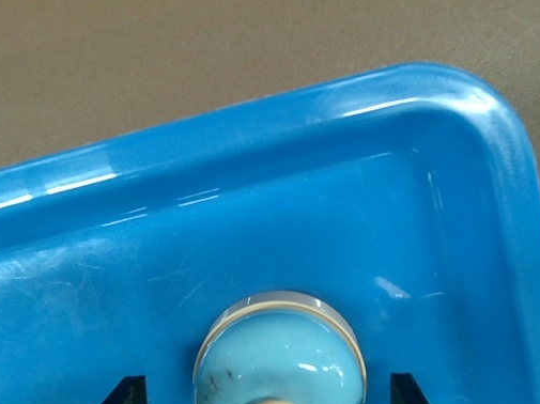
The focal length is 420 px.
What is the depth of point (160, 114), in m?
0.156
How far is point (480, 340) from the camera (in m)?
0.152
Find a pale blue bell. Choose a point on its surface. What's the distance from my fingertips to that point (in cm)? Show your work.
Where the fingertips would meet: pixel (268, 382), depth ≈ 16.4 cm
Pale blue bell: pixel (279, 391), depth ≈ 12.6 cm
Forward = object depth − fingertip depth = 12.6 − 16.4 = -3.8 cm
Right of the fingertips ≈ 0.6 cm
Down from the fingertips ≈ -1.1 cm
Distance = √(forward² + right² + down²) = √((-3.8)² + 0.6² + (-1.1)²) = 4.0 cm
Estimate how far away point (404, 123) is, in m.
0.129
